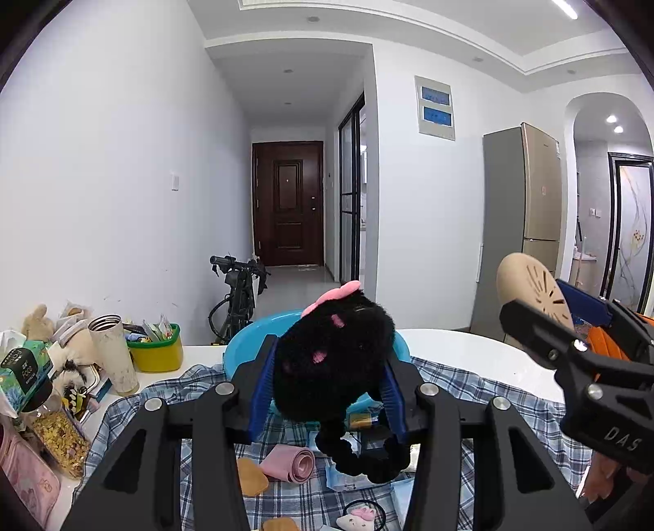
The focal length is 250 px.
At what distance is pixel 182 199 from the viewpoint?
1.276 m

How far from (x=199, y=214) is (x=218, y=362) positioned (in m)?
1.387

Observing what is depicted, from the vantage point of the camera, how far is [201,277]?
1632mm

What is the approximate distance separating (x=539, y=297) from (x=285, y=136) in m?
4.417

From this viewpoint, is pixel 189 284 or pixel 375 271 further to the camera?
pixel 375 271

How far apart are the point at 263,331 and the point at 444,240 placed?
163.0 cm

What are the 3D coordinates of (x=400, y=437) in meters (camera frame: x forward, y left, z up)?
(0.064, -0.023, -0.050)

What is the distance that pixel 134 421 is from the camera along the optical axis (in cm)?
5.1

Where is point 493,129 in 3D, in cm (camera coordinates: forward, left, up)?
(151.8, -142.2, 125.1)

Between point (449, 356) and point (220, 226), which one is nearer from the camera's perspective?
point (449, 356)

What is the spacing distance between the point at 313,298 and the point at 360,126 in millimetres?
2029

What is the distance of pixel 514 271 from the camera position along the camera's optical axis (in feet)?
0.354

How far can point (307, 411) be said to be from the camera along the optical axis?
8.9 centimetres

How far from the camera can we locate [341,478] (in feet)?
0.822

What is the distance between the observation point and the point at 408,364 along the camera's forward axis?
0.303 ft

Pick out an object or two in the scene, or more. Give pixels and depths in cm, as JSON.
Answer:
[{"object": "plush toy", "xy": [331, 360], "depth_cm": 9.1}, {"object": "basin", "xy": [241, 347], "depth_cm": 46.1}, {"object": "cloth", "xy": [470, 384], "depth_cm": 41.9}]

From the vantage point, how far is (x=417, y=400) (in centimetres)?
7.3

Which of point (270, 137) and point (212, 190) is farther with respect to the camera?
point (270, 137)
